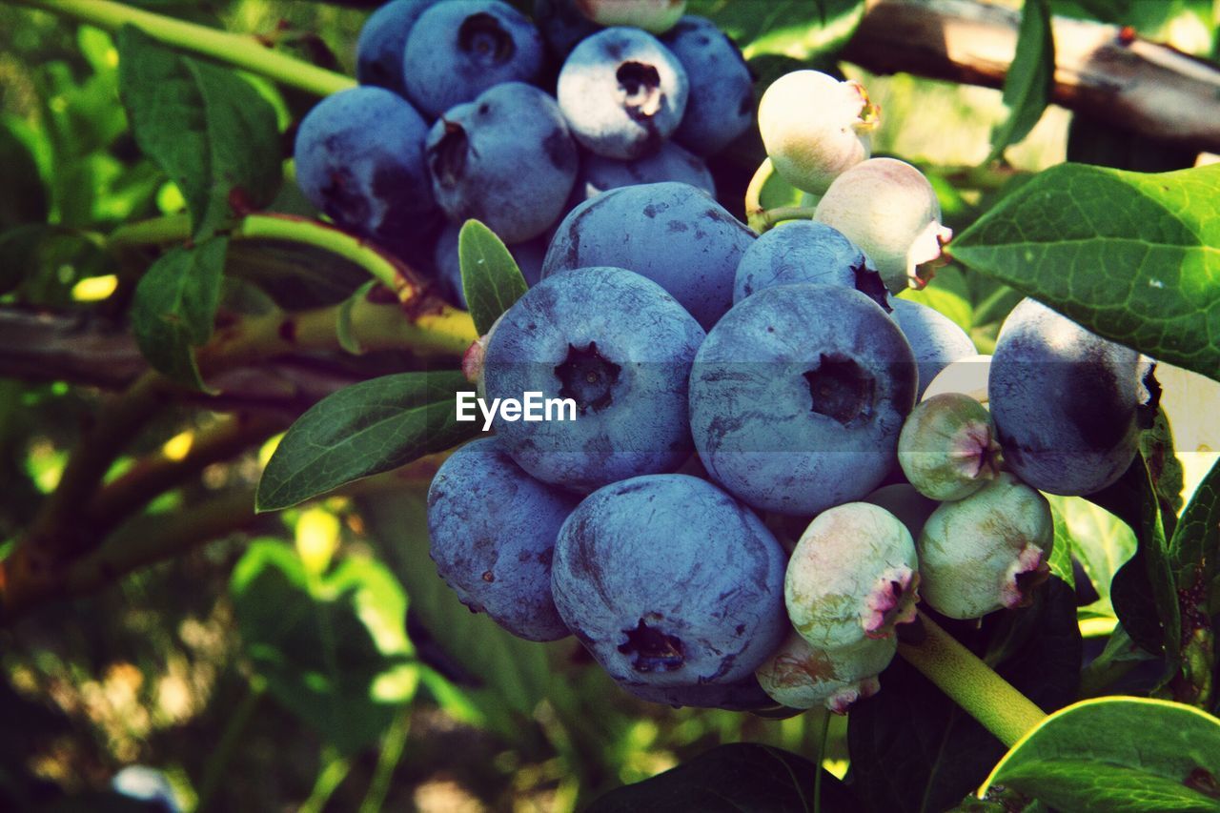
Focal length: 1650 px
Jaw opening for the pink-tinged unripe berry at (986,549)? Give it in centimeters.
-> 1.0 cm.
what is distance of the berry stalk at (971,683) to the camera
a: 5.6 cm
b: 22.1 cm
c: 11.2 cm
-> c
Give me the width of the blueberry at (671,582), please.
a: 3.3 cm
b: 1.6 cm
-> b
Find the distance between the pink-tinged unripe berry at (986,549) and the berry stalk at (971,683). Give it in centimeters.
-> 1.0 cm.
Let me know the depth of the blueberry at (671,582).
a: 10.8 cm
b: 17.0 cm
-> a
